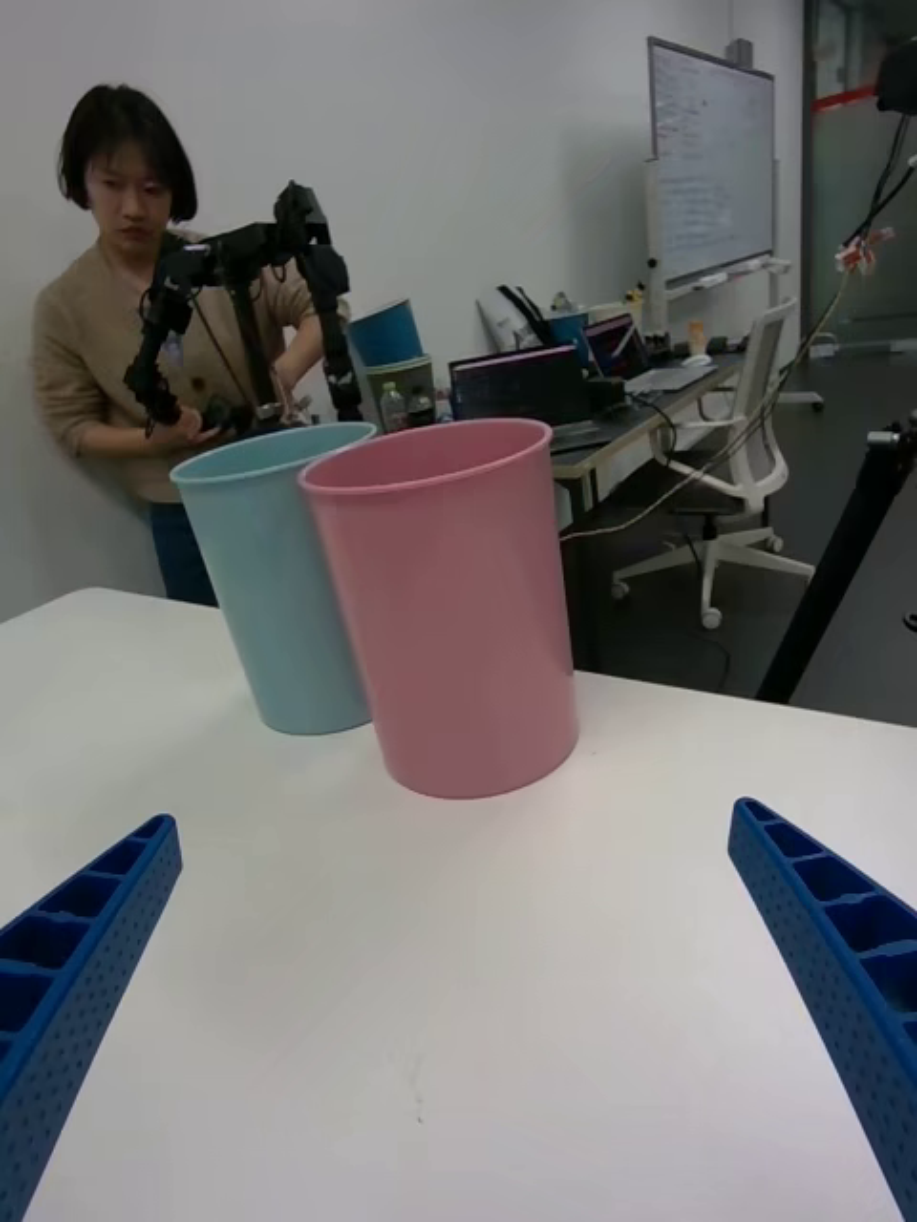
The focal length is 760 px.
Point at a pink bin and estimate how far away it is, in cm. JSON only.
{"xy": [447, 579], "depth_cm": 43.6}
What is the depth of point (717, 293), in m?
3.772
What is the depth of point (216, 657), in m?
0.783
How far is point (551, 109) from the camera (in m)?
2.770
